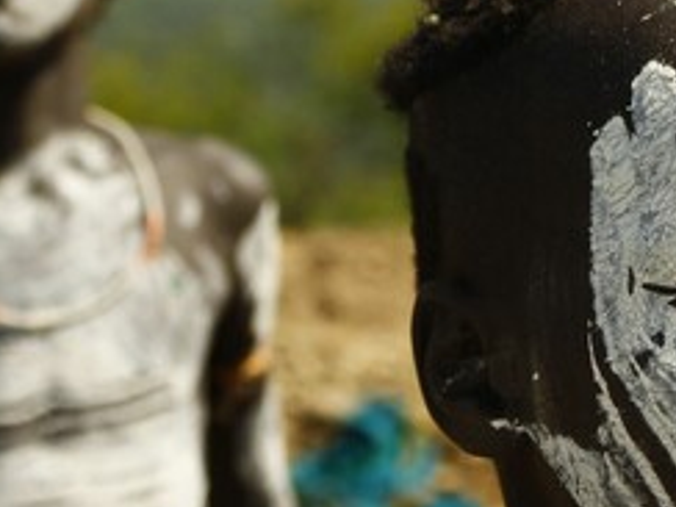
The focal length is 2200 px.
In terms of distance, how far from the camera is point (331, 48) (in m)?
30.1

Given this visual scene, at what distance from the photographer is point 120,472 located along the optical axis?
296cm

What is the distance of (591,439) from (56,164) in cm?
164

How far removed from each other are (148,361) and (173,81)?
2606 cm

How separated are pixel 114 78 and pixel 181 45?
695cm

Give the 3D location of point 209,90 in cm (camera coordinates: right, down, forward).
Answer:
(-172, -218, 2939)

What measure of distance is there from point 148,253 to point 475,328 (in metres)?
1.45

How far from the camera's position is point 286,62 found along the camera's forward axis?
3975cm

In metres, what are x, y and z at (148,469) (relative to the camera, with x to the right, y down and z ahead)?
(-0.26, 0.29, 2.98)

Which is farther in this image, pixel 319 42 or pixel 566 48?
pixel 319 42

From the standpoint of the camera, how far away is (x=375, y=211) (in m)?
28.9

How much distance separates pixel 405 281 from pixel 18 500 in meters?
7.30

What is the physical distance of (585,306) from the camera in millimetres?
1559

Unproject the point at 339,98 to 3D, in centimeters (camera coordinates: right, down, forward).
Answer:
(2, -214, 3032)

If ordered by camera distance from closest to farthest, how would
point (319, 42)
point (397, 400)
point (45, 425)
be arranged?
point (45, 425)
point (397, 400)
point (319, 42)

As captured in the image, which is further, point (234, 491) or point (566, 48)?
point (234, 491)

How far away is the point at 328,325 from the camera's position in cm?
926

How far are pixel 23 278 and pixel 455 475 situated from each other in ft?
12.4

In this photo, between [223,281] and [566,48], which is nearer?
[566,48]

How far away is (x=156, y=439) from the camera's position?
3.00m

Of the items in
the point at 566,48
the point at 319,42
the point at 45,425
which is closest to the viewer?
the point at 566,48

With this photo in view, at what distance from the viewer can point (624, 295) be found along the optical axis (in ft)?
5.03

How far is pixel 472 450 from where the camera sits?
1.68 metres
